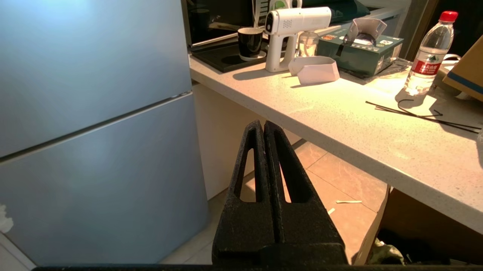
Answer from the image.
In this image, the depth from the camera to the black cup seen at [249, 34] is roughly 86cm.
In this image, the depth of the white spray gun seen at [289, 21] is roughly 75cm.
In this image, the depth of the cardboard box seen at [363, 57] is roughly 78cm.
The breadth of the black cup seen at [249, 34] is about 8cm.
